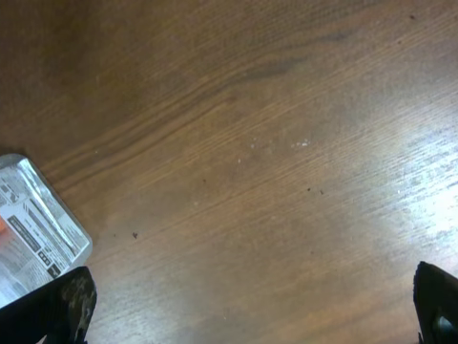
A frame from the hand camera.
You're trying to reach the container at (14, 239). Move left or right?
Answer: Left.
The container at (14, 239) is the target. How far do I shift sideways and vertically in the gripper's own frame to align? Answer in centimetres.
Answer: Left: 16.0 cm, down: 6.1 cm.
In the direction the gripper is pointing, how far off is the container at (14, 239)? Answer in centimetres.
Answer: 10.2 cm.
